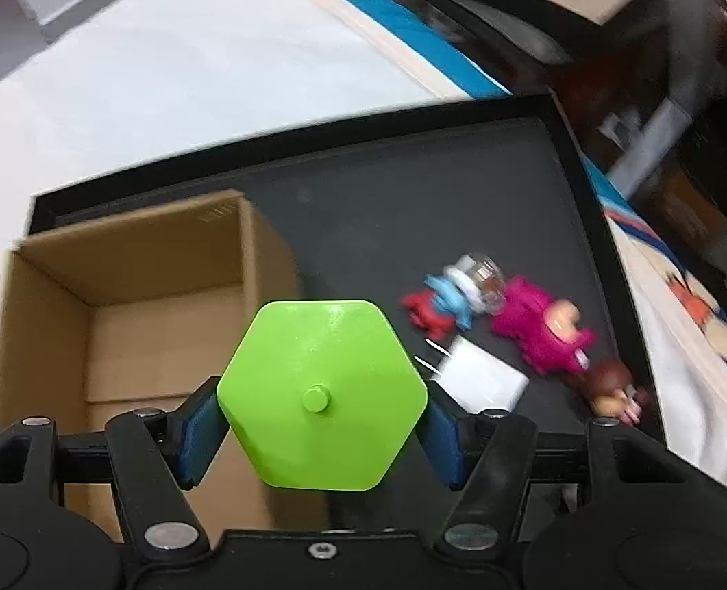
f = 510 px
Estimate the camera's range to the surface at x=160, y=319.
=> It's roughly 32.3 cm from the lens.
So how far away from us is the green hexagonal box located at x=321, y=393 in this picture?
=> Roughly 11.6 cm from the viewpoint.
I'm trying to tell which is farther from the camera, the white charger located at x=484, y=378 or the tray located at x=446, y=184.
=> I think the tray.
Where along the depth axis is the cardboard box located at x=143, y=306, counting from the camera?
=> 32.7 cm or so.
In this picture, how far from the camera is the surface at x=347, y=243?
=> 34.6 cm or so.
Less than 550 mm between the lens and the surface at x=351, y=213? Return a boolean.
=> True
